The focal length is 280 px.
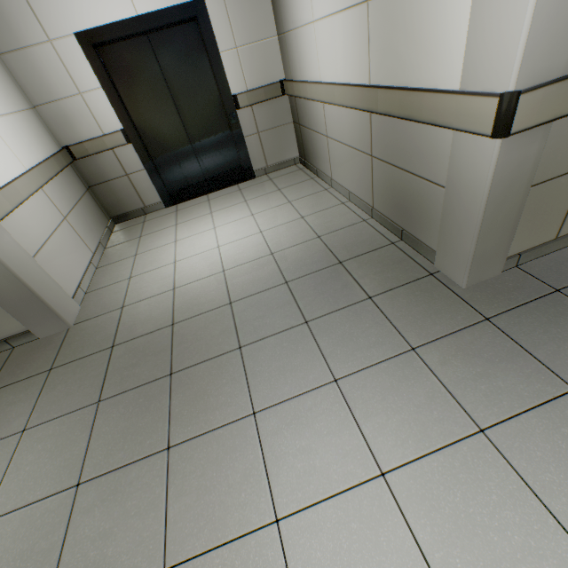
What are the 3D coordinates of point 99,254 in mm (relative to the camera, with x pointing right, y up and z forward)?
(-2339, 378, 3607)

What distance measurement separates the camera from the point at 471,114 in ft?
4.59

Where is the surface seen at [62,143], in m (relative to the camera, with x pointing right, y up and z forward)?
(-2.86, 1.82, 3.67)

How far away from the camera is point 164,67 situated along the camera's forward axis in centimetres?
361

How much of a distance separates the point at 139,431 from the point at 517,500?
1.85 metres

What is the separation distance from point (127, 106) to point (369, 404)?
4.47 metres

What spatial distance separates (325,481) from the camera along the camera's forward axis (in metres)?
1.29

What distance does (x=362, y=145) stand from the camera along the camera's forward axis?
2.60 metres

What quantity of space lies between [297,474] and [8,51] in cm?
493

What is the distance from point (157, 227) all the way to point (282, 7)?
301 centimetres

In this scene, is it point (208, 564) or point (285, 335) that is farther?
point (285, 335)

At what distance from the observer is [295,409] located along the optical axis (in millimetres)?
1571

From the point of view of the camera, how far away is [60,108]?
3.48 m

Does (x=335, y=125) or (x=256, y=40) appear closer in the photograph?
(x=335, y=125)

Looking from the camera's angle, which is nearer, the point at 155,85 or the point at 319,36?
the point at 319,36

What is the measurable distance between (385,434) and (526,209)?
1.56 metres

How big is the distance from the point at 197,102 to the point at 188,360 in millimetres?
3631

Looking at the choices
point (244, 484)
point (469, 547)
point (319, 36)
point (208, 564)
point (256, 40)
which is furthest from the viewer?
point (256, 40)

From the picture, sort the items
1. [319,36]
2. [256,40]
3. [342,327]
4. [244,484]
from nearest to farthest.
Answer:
[244,484]
[342,327]
[319,36]
[256,40]

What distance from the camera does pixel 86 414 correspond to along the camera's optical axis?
1861 millimetres

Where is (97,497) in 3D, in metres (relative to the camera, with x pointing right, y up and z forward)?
(-0.96, -1.10, 1.46)

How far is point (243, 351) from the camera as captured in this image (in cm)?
196

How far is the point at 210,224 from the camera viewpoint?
11.9ft
